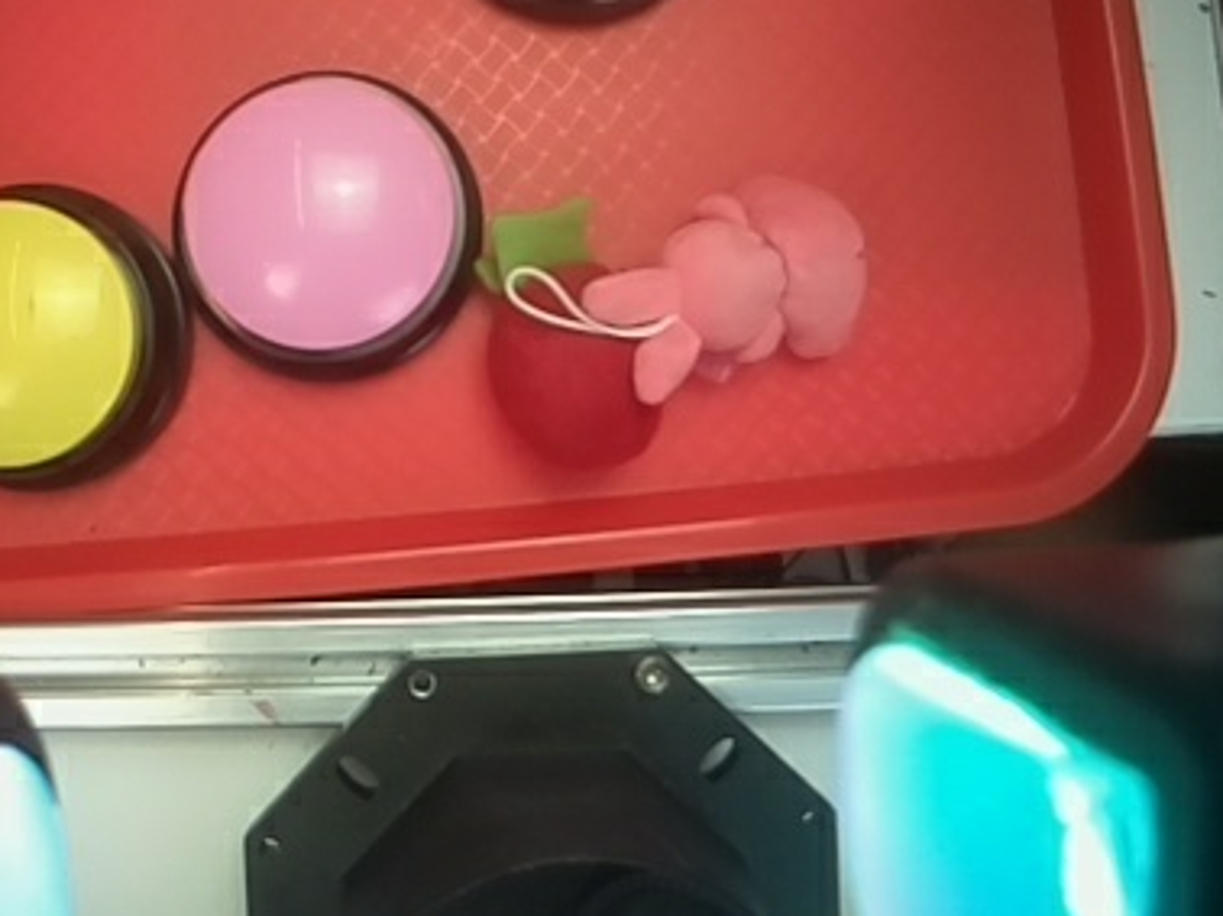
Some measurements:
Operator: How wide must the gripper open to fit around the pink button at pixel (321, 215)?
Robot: 8.1 cm
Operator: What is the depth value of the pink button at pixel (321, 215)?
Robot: 27.6 cm
